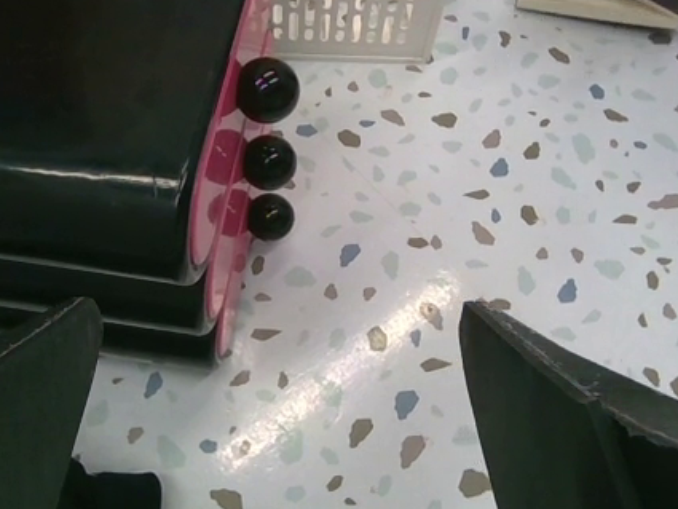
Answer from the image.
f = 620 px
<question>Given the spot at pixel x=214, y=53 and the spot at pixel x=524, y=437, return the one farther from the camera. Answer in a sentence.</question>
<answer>That would be the spot at pixel x=214, y=53.</answer>
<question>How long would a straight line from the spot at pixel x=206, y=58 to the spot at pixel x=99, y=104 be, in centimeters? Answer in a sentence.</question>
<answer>The distance is about 4.7 centimetres.</answer>
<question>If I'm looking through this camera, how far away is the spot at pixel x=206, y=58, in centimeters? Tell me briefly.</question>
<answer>Depth: 24.9 centimetres.</answer>
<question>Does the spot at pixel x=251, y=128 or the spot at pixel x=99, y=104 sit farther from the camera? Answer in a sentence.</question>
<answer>The spot at pixel x=251, y=128 is further.</answer>
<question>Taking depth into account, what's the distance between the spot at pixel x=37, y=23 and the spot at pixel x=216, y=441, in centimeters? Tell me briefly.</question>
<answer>Best guess: 23.7 centimetres.</answer>
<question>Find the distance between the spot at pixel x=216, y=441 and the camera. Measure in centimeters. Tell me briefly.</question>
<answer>Close to 35.7 centimetres.</answer>
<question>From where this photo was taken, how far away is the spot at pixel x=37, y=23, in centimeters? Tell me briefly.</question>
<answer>25.1 centimetres or so.</answer>
